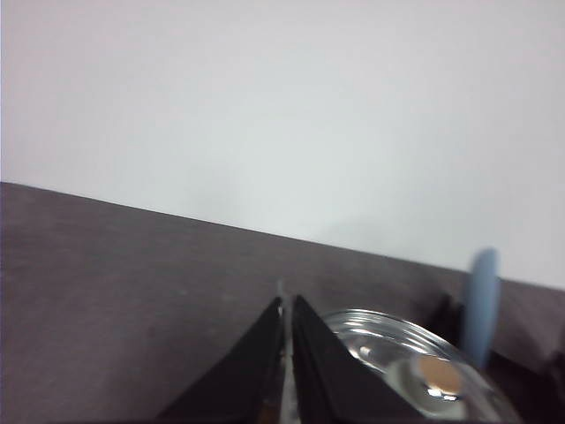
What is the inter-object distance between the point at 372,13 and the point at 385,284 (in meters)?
0.482

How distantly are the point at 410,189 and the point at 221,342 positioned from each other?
478mm

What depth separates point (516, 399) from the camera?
60.5 centimetres

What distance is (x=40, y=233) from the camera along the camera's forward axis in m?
0.620

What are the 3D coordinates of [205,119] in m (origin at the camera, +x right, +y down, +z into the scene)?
(-0.151, -0.156, 0.685)

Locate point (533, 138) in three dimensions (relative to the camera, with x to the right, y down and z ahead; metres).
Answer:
(0.462, -0.141, 0.777)

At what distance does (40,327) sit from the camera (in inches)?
18.92

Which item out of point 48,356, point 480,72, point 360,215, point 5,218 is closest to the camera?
point 48,356

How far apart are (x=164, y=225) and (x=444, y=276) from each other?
600 mm

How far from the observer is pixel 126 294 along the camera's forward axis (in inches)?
22.32

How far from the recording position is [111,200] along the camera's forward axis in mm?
743

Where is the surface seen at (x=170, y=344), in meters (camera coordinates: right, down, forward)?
(-0.158, 0.171, 0.517)

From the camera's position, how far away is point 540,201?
0.859 metres

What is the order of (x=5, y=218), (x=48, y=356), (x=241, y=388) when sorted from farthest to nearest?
(x=5, y=218)
(x=48, y=356)
(x=241, y=388)

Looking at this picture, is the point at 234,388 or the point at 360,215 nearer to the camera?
the point at 234,388

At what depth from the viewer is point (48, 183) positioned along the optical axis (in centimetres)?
71.2

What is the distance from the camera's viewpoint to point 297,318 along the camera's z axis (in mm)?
109

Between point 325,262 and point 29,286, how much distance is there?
48.5 centimetres

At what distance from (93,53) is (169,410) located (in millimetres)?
668

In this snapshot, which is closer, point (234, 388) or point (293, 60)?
point (234, 388)

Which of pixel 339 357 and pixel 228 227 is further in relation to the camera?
pixel 228 227

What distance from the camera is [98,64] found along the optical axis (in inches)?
24.45

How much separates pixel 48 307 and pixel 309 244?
47.5cm
